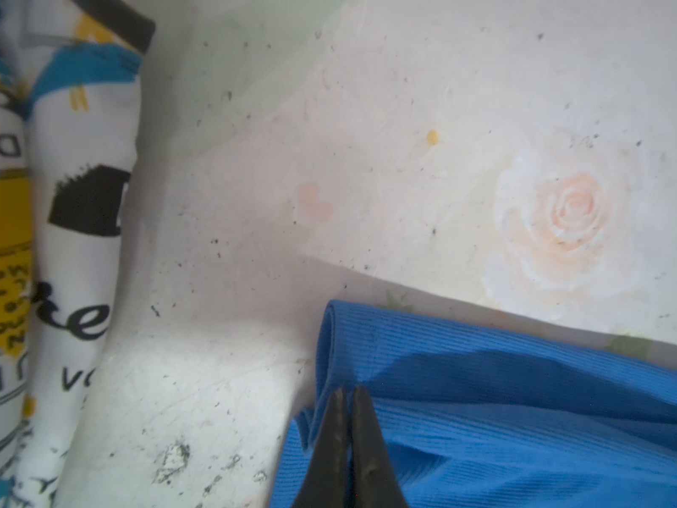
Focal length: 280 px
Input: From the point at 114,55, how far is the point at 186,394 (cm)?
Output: The distance is about 11.2 centimeters.
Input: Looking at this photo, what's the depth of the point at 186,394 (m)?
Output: Approximately 0.121 meters.
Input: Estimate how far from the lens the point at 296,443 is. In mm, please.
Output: It's 129 millimeters away.
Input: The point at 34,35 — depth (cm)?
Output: Roughly 7.8 centimeters from the viewpoint.
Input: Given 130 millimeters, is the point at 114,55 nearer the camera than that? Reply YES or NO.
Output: YES
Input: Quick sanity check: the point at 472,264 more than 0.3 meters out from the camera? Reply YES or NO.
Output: NO
